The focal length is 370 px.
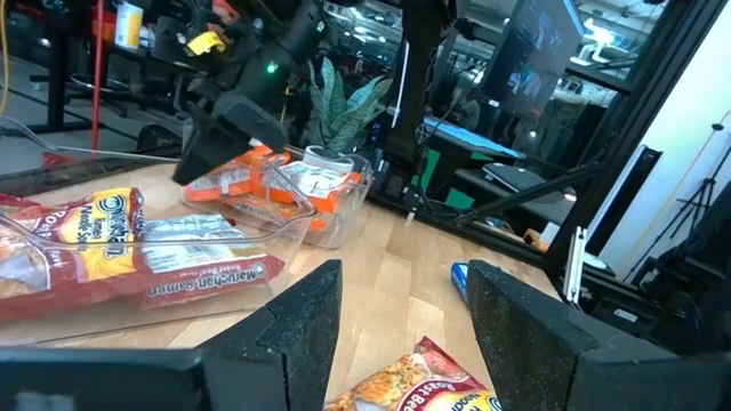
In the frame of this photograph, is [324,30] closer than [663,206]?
Yes

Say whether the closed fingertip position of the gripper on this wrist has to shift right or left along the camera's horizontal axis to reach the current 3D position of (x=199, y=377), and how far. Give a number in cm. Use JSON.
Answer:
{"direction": "left", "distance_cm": 2.7}

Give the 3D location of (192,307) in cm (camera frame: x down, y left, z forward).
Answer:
(8.7, 15.7, 32.6)

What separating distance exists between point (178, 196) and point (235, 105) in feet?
0.934

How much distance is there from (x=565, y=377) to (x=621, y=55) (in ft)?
13.335

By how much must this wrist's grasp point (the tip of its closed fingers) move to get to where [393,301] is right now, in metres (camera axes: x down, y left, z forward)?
(0.096, -0.020, 0.347)

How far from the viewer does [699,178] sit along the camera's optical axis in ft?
9.654

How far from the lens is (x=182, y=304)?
323mm

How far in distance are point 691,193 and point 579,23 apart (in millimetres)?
2729

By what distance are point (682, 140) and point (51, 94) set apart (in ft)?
14.335

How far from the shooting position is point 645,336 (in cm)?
75.8

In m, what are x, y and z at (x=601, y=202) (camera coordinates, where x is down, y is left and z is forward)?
(-0.012, -0.443, 0.700)

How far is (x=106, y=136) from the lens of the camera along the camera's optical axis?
101.09 inches

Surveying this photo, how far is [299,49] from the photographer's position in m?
0.333

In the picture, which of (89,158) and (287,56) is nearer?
(287,56)

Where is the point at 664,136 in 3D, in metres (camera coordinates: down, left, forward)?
(-0.550, -2.230, 2.762)

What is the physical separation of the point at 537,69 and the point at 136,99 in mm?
3217

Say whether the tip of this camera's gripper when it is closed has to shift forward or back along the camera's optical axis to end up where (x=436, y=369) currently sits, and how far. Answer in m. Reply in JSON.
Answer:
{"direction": "forward", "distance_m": 0.202}

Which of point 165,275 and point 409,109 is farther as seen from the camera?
point 409,109

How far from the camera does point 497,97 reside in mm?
1068

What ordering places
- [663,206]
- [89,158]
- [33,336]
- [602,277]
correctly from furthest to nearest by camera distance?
[663,206] → [602,277] → [89,158] → [33,336]

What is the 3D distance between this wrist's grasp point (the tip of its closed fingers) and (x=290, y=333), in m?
0.052

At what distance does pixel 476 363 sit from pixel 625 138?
0.519m

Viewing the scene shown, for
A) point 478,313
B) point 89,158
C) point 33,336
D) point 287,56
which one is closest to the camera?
point 478,313

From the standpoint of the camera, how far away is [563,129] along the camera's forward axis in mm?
3481

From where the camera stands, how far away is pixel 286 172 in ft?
1.752

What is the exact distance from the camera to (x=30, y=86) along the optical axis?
8.786ft
